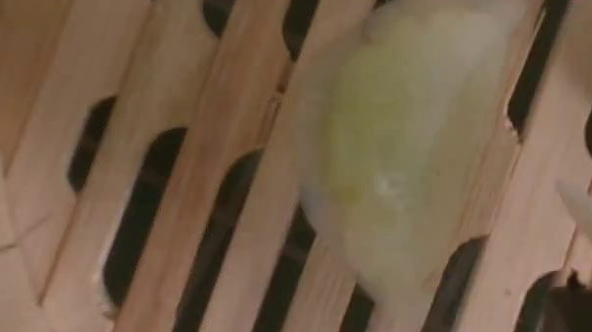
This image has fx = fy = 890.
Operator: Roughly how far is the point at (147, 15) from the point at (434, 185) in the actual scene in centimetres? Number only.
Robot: 6.2
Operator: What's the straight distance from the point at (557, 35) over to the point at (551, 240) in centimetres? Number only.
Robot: 3.7
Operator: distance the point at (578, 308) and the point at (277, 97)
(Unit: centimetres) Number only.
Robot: 7.6
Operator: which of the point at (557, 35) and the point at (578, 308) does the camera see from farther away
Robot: point at (557, 35)
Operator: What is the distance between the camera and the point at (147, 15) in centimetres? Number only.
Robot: 16.7
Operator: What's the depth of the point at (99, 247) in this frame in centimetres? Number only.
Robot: 16.6
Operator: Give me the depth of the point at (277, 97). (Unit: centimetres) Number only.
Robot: 16.4
